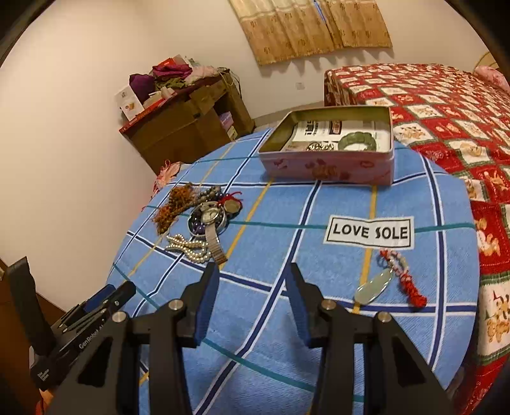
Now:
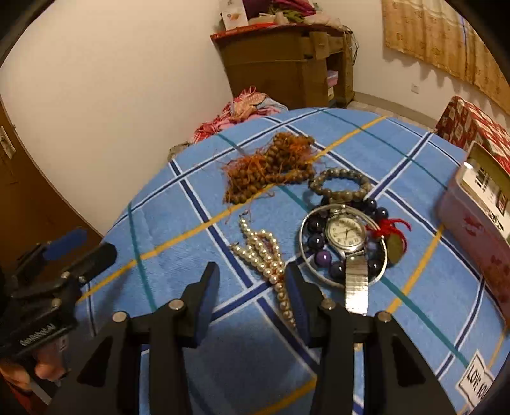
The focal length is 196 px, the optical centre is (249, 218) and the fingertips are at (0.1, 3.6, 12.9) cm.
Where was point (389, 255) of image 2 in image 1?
[228, 211]
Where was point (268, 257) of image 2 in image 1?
[180, 242]
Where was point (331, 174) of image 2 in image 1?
[202, 194]
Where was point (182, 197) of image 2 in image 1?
[138, 243]
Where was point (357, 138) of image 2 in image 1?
[217, 166]
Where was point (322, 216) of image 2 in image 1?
[198, 214]
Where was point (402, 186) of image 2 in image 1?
[243, 176]
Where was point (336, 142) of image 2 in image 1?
[205, 176]
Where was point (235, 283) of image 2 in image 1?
[170, 261]
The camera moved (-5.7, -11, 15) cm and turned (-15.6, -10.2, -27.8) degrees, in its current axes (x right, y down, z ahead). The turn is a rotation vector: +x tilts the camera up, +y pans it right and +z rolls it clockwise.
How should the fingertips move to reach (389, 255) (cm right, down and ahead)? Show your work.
In image 1: (228, 211)
Lens distortion: too large to triangulate
Depth ≈ 11.2 cm
Right of the camera ≈ 10.0 cm
Down from the camera ≈ 2.7 cm
Offset = (right, down, depth) − fingertips = (10.0, 2.7, 11.2) − (0.1, 3.6, 12.9) = (9.9, -0.9, -1.7) cm
Would closing now pinch that exact spot? no
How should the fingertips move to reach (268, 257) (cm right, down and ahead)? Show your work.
In image 1: (180, 242)
Lens distortion: small
With the camera's turn undone = (180, 242) rotated by (15.6, 10.2, 27.8) degrees = (225, 164)
Disparity in y = 164 − 257 = -93 px
Pixels from centre = 164 − 218 = -54 px
Depth = (focal length × move down − pixels from centre × move ahead) ÷ disparity = (196 × (-11) − (-54) × 15) ÷ (-93) = (-2156 − (-810)) ÷ (-93) = -1346 ÷ (-93) = 14.5 cm
Right of the camera = (x − centre x) × depth ÷ focal length = (268 − 249) × 14.5 ÷ 196 = 1.4 cm
Down from the camera = (y − centre y) × depth ÷ focal length = (257 − 218) × 14.5 ÷ 196 = 2.9 cm
Offset = (right, down, depth) − fingertips = (1.4, 2.9, 14.5) − (0.1, 3.6, 12.9) = (1.3, -0.7, 1.6) cm
Would closing now pinch that exact spot? no
